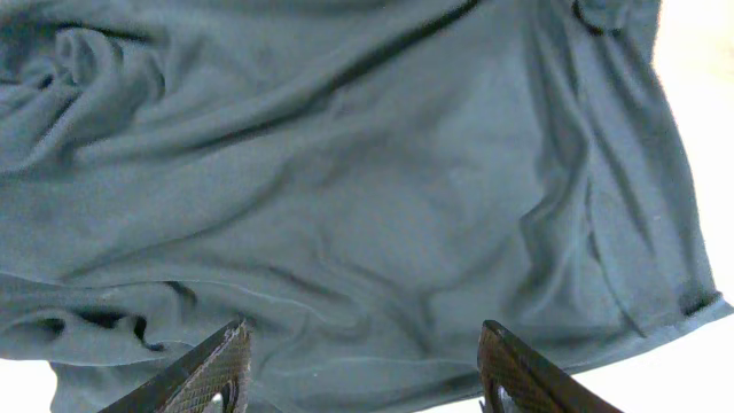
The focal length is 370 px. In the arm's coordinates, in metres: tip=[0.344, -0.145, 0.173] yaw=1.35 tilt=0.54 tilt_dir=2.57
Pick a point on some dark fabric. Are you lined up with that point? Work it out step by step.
Dark fabric: pixel (365, 172)
Where the gripper would land: (316, 263)
Offset right in the image ≈ 0.035 m
Offset up in the image ≈ 0.067 m
Image right, in the arm's axes = (cos(yaw), sin(yaw)) = (cos(1.35), sin(1.35)) = (0.219, 0.976)
Image up, in the arm's axes = (-sin(yaw), cos(yaw)) = (-0.976, 0.219)
Move = offset right * image right + offset up * image up = 0.035 * (0.219, 0.976) + 0.067 * (-0.976, 0.219) = (-0.058, 0.049) m
Target = tip + move = (0.344, -0.145) + (-0.058, 0.049) = (0.286, -0.096) m
Length of the move = sqrt((-0.058)^2 + 0.049^2) = 0.076 m
Lined up (within 0.02 m)? 0.076 >= 0.02, so no
